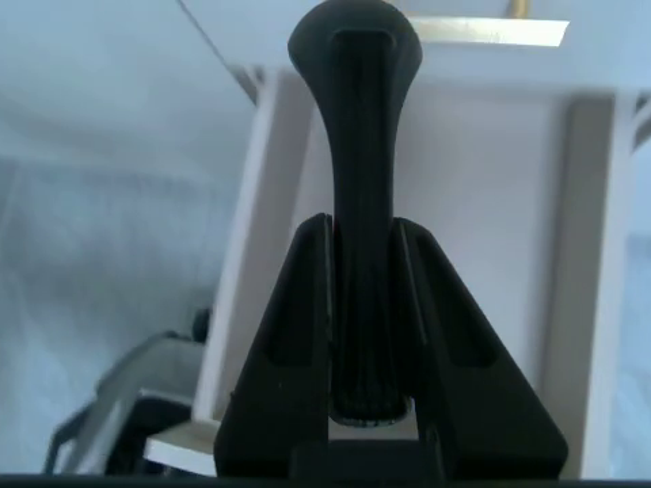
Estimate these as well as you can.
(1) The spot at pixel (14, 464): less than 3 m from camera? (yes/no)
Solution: Yes.
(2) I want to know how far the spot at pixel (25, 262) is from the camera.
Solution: 118.0 cm.
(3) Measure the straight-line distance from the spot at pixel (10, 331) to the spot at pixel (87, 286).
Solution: 26.0 cm.
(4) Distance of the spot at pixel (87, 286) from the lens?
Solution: 113.3 cm.
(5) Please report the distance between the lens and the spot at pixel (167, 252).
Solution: 109.8 cm.
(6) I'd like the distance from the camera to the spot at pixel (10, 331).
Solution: 117.2 cm.
